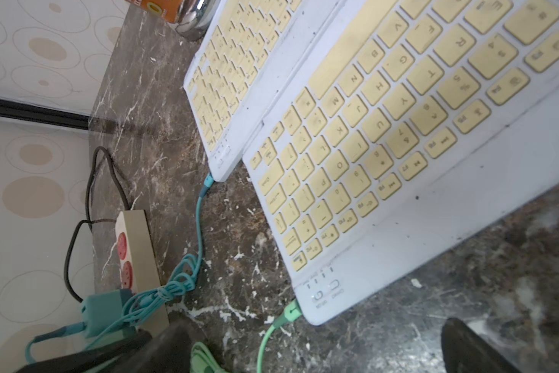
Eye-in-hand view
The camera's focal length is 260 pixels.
the teal adapter at 103,309 depth along approach from the fingertips ... 14.1 cm
sideways move to the teal adapter at 103,309 ... 24.9 cm left
